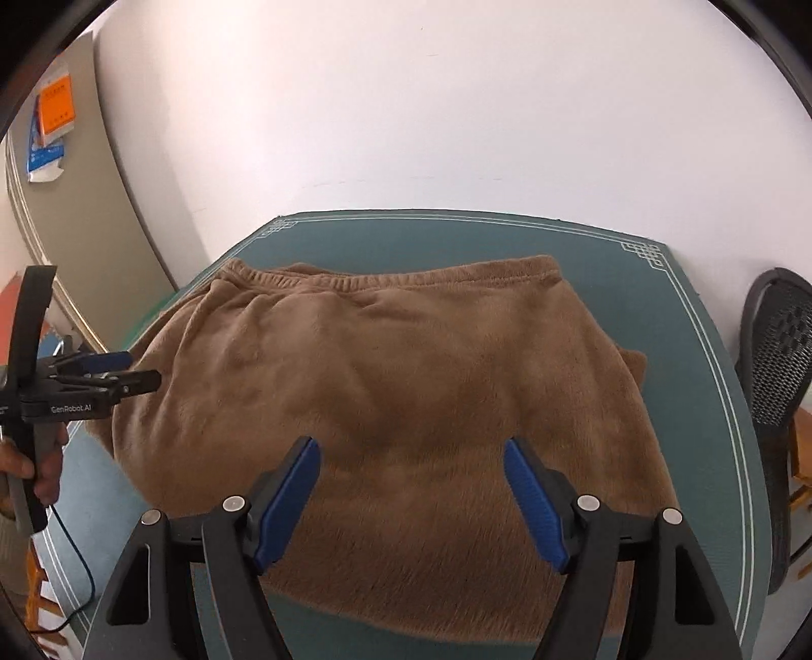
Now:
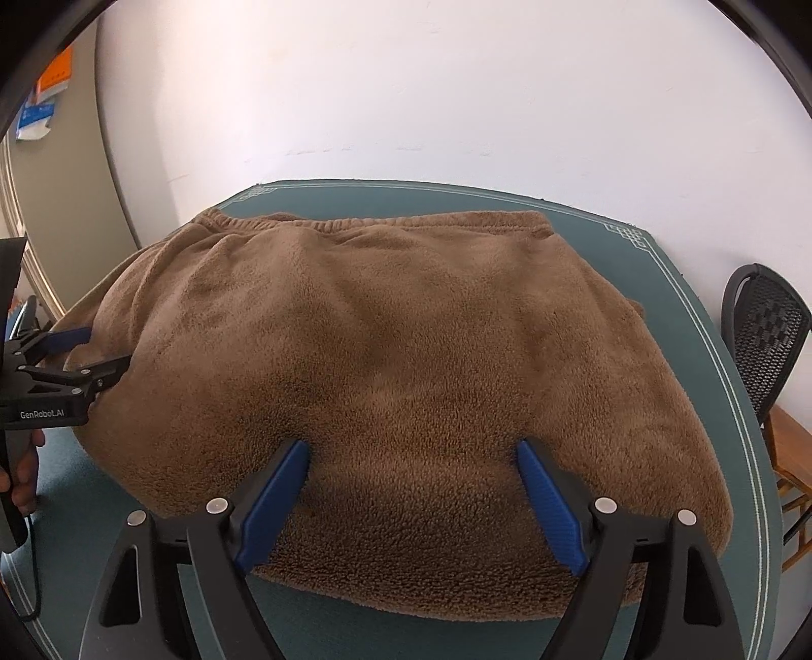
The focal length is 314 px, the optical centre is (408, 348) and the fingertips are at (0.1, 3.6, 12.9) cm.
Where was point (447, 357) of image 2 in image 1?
[447, 441]
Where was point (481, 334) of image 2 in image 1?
[477, 416]
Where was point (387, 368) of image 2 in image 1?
[397, 448]
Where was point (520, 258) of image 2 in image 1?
[524, 317]
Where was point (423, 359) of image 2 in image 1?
[429, 440]
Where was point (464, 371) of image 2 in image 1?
[461, 454]
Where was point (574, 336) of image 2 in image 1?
[565, 413]
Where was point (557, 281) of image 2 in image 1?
[557, 344]
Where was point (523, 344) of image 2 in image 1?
[516, 425]
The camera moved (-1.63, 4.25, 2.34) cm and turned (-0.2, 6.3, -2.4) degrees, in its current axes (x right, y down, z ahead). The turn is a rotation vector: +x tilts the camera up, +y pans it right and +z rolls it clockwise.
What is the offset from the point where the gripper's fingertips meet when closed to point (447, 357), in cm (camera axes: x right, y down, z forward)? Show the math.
Match in image 1: (447, 441)
Lens distortion: small
With the camera's turn undone = (447, 441) rotated by (0.2, -6.3, 2.4) degrees = (408, 440)
Parallax in y = 440 - 357 = 83 px
Pixels from centre = 440 - 348 = 92 px
Depth = (focal length * move down - pixels from centre * move ahead) / parallax = (314 * 4.25 - 92 * 2.34) / 83 = (1334.5 - 215.28) / 83 = 1119.22 / 83 = 13.5 cm
Right of the camera = (x - centre x) * depth / focal length = (447 - 408) * 13.5 / 314 = 1.7 cm
Down from the camera = (y - centre y) * depth / focal length = (357 - 348) * 13.5 / 314 = 0.4 cm
From the fingertips = (right, down, depth) - fingertips = (1.7, 0.4, 13.5) - (0.1, 3.6, 12.9) = (1.6, -3.2, 0.6) cm
Between the fingers? no
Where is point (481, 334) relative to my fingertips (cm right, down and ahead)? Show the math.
Match in image 1: (477, 416)
Lens distortion: small
With the camera's turn undone = (477, 416) rotated by (0.2, -6.3, 2.4) degrees = (439, 416)
Parallax in y = 416 - 334 = 82 px
Pixels from centre = 416 - 348 = 68 px
Depth = (focal length * move down - pixels from centre * move ahead) / parallax = (314 * 4.25 - 68 * 2.34) / 82 = (1334.5 - 159.12) / 82 = 1175.38 / 82 = 14.3 cm
Right of the camera = (x - centre x) * depth / focal length = (481 - 408) * 14.3 / 314 = 3.3 cm
Down from the camera = (y - centre y) * depth / focal length = (334 - 348) * 14.3 / 314 = -0.6 cm
From the fingertips = (right, down, depth) - fingertips = (3.3, -0.6, 14.3) - (0.1, 3.6, 12.9) = (3.2, -4.2, 1.4) cm
Between the fingers? no
